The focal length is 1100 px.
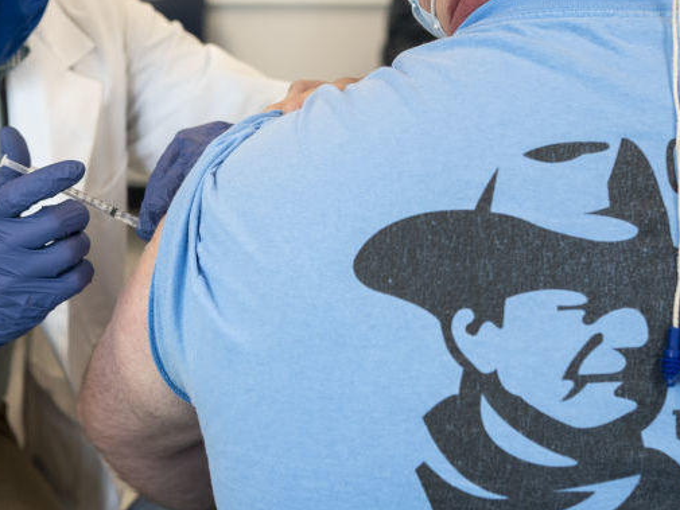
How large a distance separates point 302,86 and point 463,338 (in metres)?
0.56

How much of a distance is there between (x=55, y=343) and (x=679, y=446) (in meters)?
0.89

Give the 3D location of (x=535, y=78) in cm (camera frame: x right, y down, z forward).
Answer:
(13, -12, 75)

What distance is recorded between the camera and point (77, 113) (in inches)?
57.2

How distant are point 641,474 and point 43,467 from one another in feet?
3.55

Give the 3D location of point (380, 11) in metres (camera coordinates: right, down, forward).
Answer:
(0.14, -0.86, 3.85)

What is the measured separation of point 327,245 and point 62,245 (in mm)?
415

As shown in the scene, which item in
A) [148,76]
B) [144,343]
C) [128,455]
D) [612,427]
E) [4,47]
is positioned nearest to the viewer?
[612,427]

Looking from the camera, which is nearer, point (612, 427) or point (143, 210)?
point (612, 427)

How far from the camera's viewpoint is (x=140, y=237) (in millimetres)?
1082

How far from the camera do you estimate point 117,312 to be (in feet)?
3.07

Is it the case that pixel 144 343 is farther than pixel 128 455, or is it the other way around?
pixel 128 455

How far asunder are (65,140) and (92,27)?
0.70ft

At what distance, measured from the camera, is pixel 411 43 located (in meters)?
3.24

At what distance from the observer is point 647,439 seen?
2.38 feet

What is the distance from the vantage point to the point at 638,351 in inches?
28.4

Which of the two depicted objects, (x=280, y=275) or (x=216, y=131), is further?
(x=216, y=131)

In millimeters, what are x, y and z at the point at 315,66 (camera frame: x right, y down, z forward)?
(-88, -685, 3959)

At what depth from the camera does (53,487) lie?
1.58m

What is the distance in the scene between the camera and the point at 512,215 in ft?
2.35

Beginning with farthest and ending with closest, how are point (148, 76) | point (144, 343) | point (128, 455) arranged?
point (148, 76) > point (128, 455) > point (144, 343)

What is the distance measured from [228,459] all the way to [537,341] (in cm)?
24

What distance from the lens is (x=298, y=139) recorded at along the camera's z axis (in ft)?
2.52
